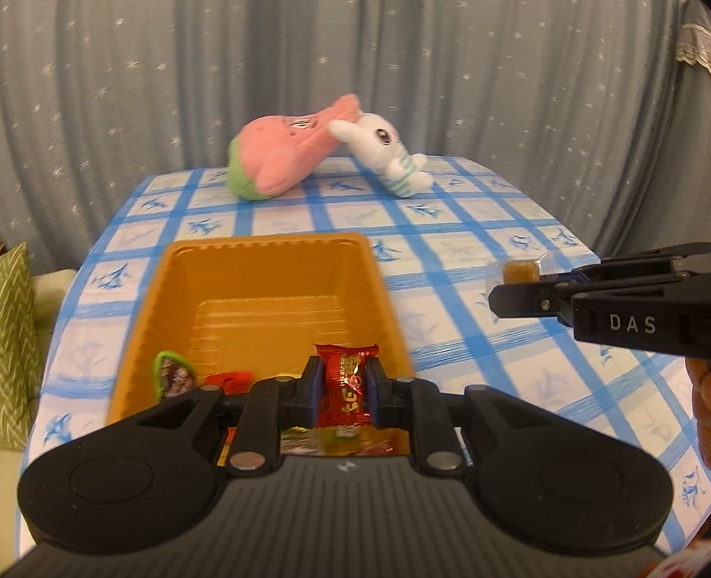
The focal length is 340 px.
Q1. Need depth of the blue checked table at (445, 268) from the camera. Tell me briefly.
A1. Roughly 42.6 centimeters from the viewpoint.

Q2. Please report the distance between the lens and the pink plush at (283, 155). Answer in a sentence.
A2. That's 46.6 centimeters.

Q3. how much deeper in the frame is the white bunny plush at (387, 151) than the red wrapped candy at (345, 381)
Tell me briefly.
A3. Estimated 35.8 centimeters.

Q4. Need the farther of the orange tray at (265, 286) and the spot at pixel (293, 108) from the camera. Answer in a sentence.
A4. I think the spot at pixel (293, 108).

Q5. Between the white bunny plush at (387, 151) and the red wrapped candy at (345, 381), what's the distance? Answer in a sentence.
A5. They're about 44.2 centimeters apart.

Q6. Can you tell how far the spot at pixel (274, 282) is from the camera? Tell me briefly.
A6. Approximately 35.5 centimeters.

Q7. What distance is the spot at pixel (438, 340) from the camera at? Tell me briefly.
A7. Roughly 33.5 centimeters.

